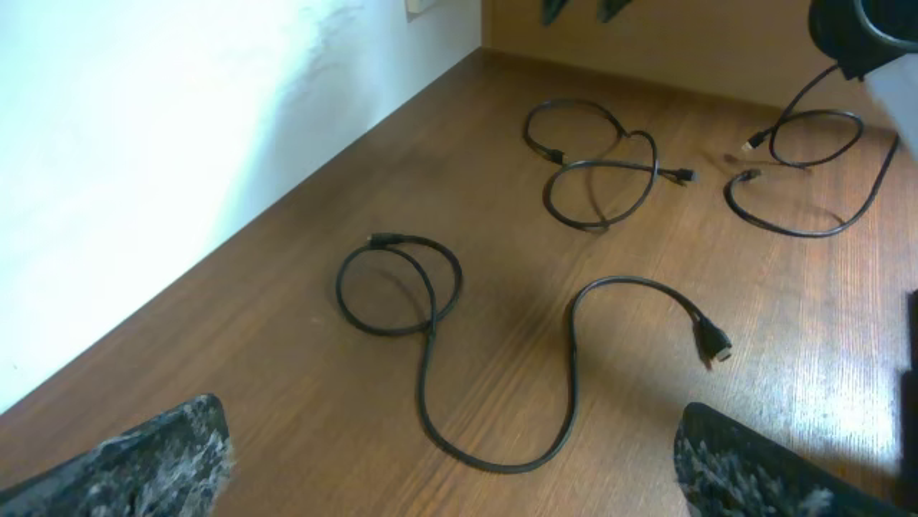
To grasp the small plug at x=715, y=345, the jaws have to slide right.
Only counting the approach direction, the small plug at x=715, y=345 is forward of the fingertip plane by 306 mm.
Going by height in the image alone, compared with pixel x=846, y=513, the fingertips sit higher.
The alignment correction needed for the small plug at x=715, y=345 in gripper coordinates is 254 mm to the right and 207 mm down.
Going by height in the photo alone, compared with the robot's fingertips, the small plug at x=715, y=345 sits higher.
